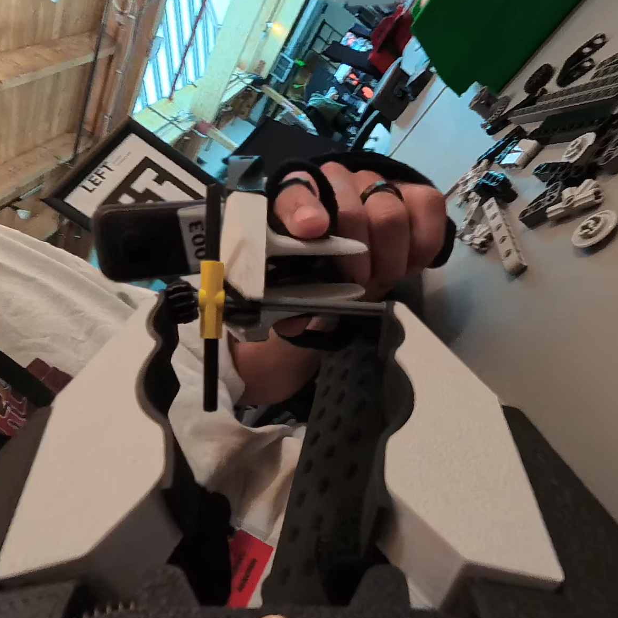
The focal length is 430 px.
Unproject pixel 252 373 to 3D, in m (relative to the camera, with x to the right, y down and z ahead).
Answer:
(-0.063, 0.073, 0.458)

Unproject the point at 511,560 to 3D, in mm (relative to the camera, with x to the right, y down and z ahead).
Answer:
(29, 37, 61)

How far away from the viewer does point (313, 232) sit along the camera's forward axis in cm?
17.0

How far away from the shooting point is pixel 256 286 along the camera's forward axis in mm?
133

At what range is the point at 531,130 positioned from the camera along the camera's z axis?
326mm

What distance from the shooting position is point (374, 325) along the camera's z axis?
11.86 inches

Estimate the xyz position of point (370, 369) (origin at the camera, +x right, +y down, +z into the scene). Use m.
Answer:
(0.037, 0.039, 0.263)

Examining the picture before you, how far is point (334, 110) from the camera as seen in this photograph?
4.13 meters

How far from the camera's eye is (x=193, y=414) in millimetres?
336

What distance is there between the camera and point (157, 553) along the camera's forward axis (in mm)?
65

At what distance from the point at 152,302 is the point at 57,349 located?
0.28 meters

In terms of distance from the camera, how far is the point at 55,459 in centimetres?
7.3

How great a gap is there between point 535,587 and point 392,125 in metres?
0.89

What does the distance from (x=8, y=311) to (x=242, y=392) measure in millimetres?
235

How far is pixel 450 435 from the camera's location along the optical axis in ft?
0.27
